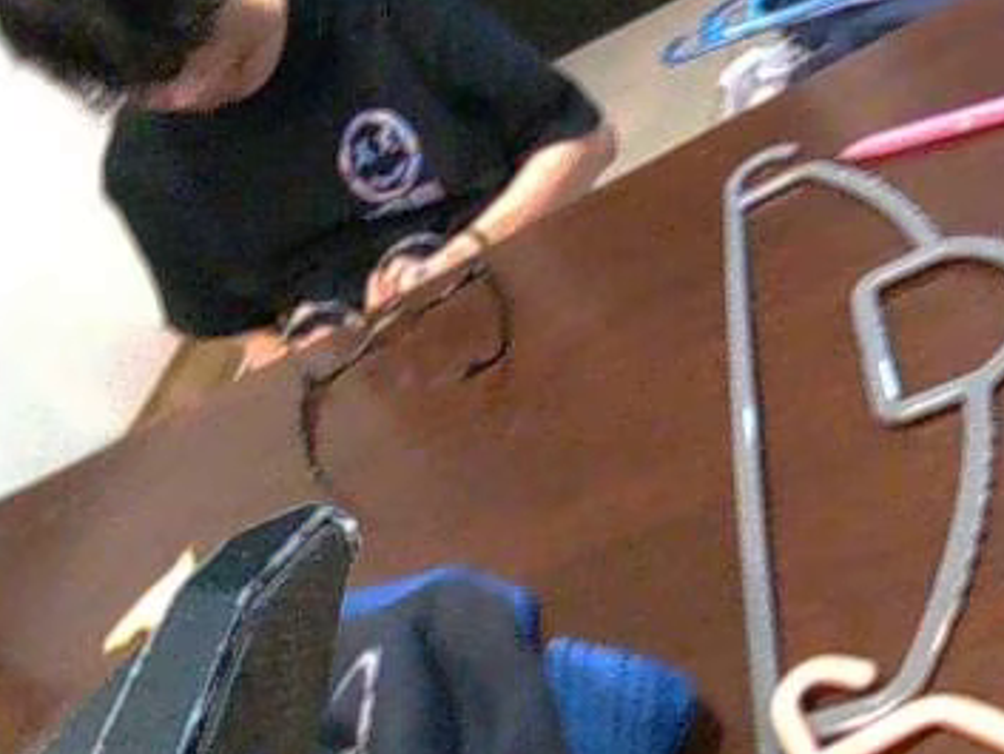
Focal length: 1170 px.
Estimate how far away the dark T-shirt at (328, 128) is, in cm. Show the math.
Physical size ≈ 39.4 cm
Endpoints: (150, 260), (486, 12)
Size in the image = sqrt((486 - 150)^2 + (260 - 12)^2) = 418 px
Distance = focal length * physical size / size in the image = 1170 * 39.4 / 418 = 110.3 cm
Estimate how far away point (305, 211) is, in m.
1.053
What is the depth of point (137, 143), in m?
1.059
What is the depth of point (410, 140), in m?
1.027
